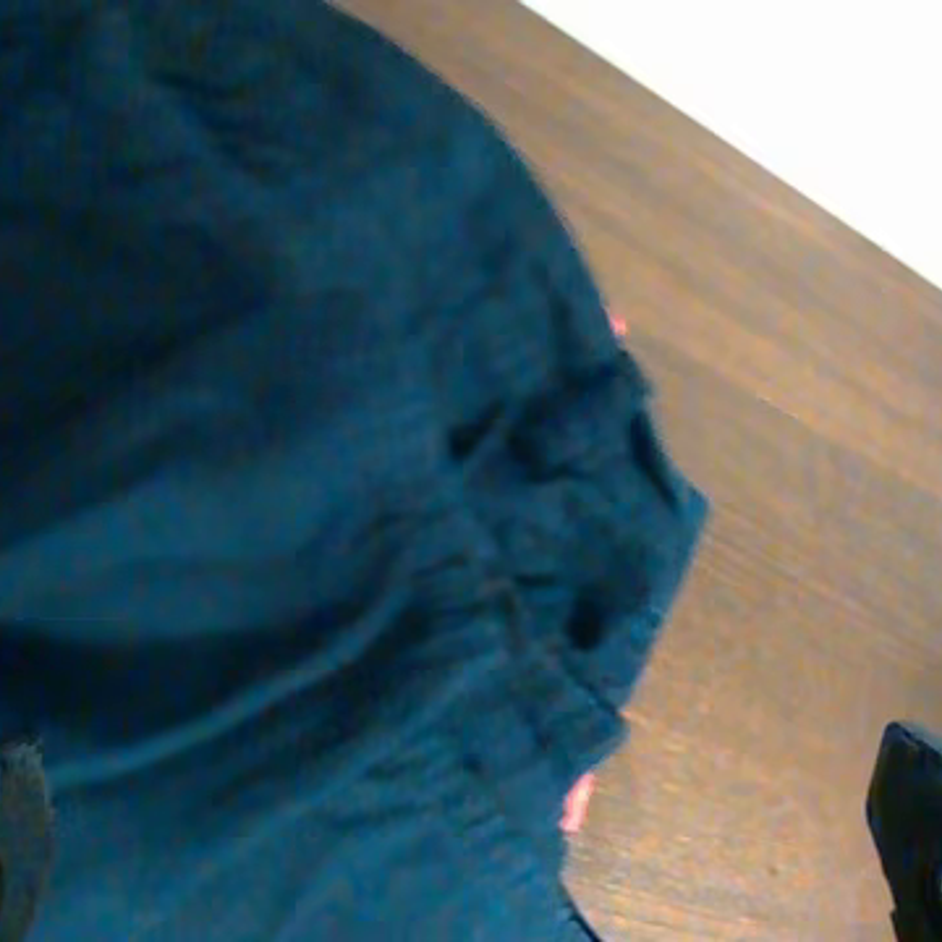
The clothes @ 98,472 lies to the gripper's left.
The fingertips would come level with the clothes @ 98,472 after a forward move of 2.9 inches.
